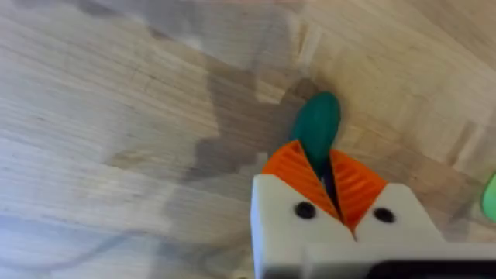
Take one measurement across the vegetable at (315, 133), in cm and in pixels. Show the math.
True span ≈ 3.1 cm
Edge pixels: (291, 130), (335, 137)
Apparent span = √((335 - 291)² + (137 - 130)²) = 45 px
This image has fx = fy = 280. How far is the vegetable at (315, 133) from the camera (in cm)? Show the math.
Distance from the camera = focal length · true span / apparent span = 280 · 3.1 / 45 = 19.3 cm
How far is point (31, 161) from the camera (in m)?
0.173
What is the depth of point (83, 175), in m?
0.185
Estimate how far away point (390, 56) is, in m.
0.215
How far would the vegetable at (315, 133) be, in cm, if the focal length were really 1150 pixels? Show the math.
Distance from the camera = focal length · true span / apparent span = 1150 · 3.1 / 45 = 79.2 cm
